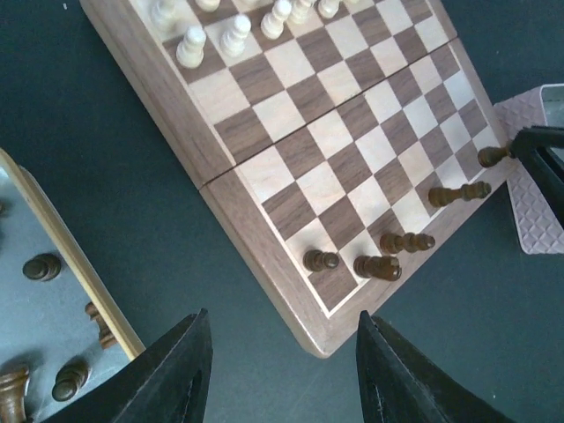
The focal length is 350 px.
Q1. Tell me the distance from the viewpoint to the spot at (397, 269). No need to be exact.
A1. 0.22 meters.

Q2. I'd like to know the distance between the spot at (397, 269) and the spot at (33, 311). No need to be exact.
A2. 0.21 meters.

Q3. From the camera, how far is the spot at (260, 95)? No need to be exact.
A3. 0.24 meters.

Q4. How far do you reckon the spot at (307, 322) is from the spot at (260, 95)? No need to be exact.
A4. 0.16 meters.

